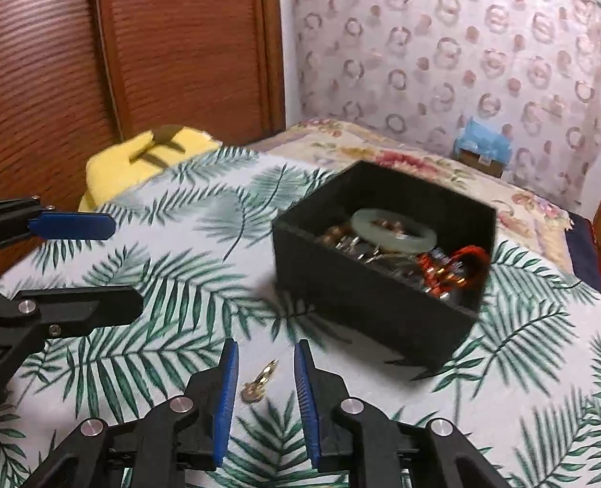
[request] Can you tell me whether the point at (145,158) or pixel (393,160) is closer to the camera? Reply in plain English.
[reply] The point at (145,158) is closest.
[request] I want to know how far the point at (261,380) is from the camera. [centimetres] Roughly is fine. Reply in plain English.
[reply] 15 cm or so.
[request] Could you tell me how far apart the point at (261,380) and pixel (393,160) really are (centimetres)? Roughly is fine. Reply in plain English.
[reply] They're about 114 cm apart.
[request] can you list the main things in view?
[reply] black box of jewelry-like bits, small gold piece, leaf-print cloth, yellow item, blue plastic, patterned curtain, brown wooden panels, gripper fingers
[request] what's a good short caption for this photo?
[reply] gripper reaching for a small gold trinket
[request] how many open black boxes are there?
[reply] just one
